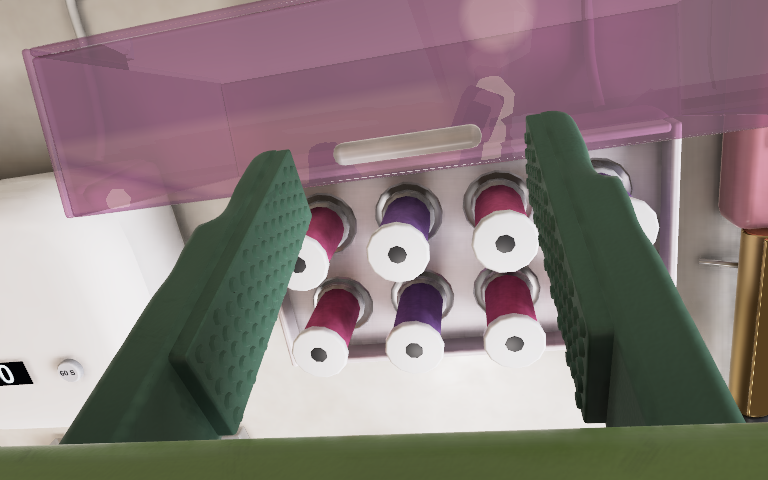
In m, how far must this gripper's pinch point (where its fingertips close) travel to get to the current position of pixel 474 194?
0.170

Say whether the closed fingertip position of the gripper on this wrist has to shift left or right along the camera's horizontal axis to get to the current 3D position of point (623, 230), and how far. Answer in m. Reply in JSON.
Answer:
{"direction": "right", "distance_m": 0.031}

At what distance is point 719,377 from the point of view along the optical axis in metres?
0.061

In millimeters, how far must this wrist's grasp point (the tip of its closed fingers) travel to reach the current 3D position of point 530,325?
161

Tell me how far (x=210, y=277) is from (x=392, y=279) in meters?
0.181

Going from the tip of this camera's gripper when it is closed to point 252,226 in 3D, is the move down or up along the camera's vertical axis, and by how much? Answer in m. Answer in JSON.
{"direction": "down", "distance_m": 0.020}

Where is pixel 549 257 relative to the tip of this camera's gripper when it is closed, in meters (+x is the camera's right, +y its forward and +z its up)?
(0.024, -0.044, -0.027)

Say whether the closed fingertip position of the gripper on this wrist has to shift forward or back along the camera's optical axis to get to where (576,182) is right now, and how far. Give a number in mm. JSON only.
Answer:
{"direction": "back", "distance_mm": 47}

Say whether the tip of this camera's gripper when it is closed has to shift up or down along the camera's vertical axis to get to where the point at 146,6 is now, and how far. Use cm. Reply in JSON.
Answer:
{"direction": "up", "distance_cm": 12.6}

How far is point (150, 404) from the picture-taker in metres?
0.078

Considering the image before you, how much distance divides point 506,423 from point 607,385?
0.374 meters

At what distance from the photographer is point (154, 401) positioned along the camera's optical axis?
0.079 metres

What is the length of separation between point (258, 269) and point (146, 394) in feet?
0.127

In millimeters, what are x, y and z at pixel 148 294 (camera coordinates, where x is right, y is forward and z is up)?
(-151, 338, -35)

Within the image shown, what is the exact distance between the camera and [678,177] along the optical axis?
27.8 centimetres

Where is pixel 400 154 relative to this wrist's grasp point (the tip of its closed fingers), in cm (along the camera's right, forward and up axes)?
(-0.3, -0.5, -0.1)

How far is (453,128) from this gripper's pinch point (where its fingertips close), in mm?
15

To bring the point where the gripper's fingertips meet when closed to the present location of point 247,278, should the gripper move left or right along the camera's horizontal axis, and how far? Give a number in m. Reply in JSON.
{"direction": "left", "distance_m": 0.034}

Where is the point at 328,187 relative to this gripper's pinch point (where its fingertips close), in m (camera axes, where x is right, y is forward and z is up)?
(-0.042, 0.179, 0.009)

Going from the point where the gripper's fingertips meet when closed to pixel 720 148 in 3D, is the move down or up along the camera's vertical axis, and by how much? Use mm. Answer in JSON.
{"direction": "up", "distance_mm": 33}
